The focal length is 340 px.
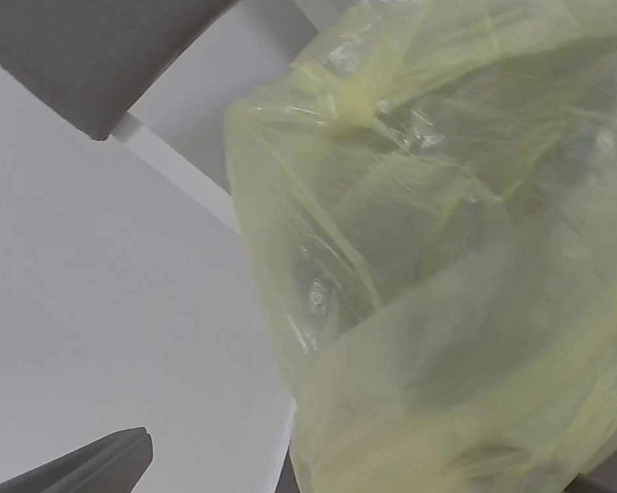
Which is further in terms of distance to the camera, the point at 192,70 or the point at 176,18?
the point at 192,70

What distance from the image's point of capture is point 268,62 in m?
0.606

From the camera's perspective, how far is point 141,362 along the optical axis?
0.417 meters

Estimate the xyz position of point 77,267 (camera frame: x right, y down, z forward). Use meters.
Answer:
(-0.292, 0.024, 0.374)

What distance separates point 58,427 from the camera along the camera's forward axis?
0.300 m

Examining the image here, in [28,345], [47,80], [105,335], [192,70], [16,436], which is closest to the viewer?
[47,80]

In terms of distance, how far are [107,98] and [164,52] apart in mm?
58

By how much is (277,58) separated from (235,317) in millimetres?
496

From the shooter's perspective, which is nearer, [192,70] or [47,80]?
[47,80]

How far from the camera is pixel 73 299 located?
36.4 centimetres

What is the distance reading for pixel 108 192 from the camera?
410 mm

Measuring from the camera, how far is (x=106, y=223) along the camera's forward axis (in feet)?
1.331

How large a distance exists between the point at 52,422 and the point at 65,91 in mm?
347

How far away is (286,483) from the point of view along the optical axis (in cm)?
54.6

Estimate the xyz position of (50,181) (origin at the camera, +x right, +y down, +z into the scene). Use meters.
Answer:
(-0.318, -0.085, 0.351)

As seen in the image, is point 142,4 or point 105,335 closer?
point 142,4

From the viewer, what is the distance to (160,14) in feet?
0.747

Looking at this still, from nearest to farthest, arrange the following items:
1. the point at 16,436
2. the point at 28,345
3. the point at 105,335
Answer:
the point at 16,436 → the point at 28,345 → the point at 105,335

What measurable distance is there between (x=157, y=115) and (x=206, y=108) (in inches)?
3.48

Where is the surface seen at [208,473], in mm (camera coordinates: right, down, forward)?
(-159, 358, 452)

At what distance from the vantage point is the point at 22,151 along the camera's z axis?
0.324m

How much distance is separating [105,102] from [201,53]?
0.360 m

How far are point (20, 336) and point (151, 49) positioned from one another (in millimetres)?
331
